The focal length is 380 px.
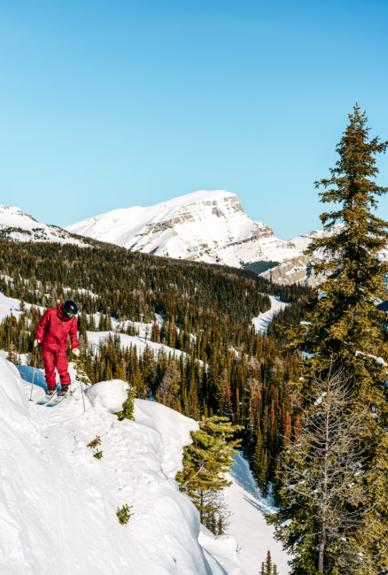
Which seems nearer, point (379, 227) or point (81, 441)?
point (81, 441)

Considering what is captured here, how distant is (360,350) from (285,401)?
58653 millimetres

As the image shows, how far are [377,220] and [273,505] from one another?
45.1 meters

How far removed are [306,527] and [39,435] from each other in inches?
400

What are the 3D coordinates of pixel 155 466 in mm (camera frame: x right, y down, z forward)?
(-936, 4351, 8853)

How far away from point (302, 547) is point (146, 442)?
7251mm

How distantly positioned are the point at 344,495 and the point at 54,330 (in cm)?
997

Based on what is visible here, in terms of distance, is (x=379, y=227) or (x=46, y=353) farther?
(x=379, y=227)

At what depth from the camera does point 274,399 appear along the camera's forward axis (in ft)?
222

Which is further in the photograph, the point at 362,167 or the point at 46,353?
the point at 362,167

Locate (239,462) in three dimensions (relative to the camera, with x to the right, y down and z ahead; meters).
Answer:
(6.98, 26.96, 56.75)

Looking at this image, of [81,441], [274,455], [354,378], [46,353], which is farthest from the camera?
[274,455]

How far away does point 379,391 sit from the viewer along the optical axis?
12.2 m

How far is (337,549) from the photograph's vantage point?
11752 millimetres

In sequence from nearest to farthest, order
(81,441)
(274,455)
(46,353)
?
(81,441) < (46,353) < (274,455)

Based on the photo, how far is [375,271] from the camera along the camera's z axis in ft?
41.5

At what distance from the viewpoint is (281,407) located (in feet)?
213

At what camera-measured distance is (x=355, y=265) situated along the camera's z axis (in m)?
12.9

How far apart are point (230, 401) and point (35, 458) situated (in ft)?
230

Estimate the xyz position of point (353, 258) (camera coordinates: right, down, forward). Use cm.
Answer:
(542, -95, 1334)

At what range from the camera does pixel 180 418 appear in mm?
13012

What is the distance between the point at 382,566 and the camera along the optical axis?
36.4ft

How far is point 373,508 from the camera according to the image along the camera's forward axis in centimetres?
1157
